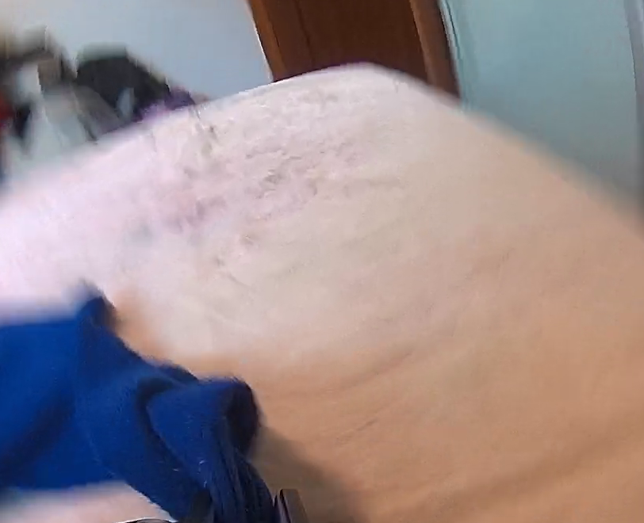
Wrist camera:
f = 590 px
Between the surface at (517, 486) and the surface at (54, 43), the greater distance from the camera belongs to the surface at (54, 43).
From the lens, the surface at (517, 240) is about 0.3 meters away.
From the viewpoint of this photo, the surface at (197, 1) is 2.2 meters away.
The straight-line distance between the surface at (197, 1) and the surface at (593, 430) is 2.4 meters.
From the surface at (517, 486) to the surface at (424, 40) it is 1.4 meters.
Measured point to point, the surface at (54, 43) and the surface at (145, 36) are 0.4 meters apart.
